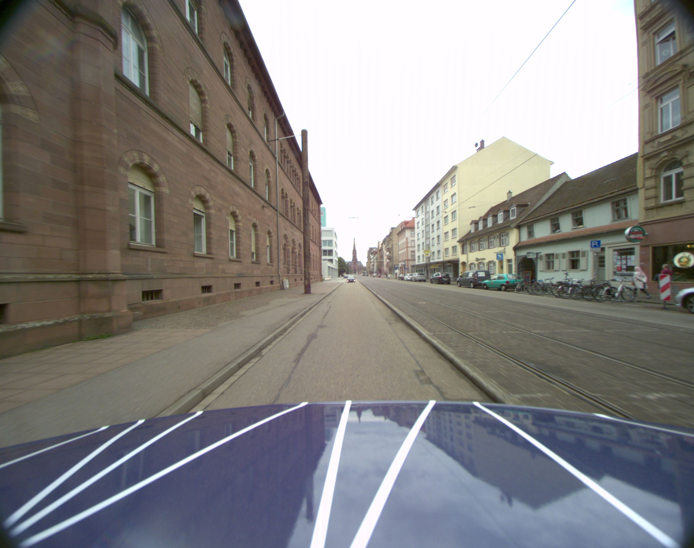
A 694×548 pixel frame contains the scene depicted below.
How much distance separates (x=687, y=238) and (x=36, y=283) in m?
23.7

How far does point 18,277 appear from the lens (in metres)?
4.70

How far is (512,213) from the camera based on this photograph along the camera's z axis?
89.6 feet

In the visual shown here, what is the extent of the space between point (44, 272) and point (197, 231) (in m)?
7.41

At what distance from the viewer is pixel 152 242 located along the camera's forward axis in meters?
8.94

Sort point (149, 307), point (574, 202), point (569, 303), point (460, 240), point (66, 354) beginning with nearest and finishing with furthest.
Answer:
1. point (66, 354)
2. point (149, 307)
3. point (569, 303)
4. point (574, 202)
5. point (460, 240)

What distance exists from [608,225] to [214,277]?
24329 mm

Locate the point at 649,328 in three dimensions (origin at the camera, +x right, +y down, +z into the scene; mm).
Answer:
(7844, 1413, 6331)

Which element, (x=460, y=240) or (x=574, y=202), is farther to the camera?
(x=460, y=240)

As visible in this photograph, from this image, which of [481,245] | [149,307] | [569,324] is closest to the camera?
[569,324]

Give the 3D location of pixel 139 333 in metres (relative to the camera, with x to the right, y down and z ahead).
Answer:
(-5.63, 1.61, 6.75)

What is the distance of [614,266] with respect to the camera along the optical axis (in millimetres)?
15525

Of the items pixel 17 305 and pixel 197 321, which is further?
pixel 197 321

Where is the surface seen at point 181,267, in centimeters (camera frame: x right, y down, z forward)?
(-663, -26, 998)

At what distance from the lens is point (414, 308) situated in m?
10.7

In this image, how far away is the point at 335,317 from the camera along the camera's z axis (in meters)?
9.72

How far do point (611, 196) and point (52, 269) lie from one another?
2604cm

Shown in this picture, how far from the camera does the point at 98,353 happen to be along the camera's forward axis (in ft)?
16.8

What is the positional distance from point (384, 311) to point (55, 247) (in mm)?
9813

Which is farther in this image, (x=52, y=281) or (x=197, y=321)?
(x=197, y=321)

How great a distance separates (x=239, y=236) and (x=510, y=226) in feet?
83.2

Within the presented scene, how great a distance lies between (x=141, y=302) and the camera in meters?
8.18

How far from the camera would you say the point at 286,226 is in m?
25.8
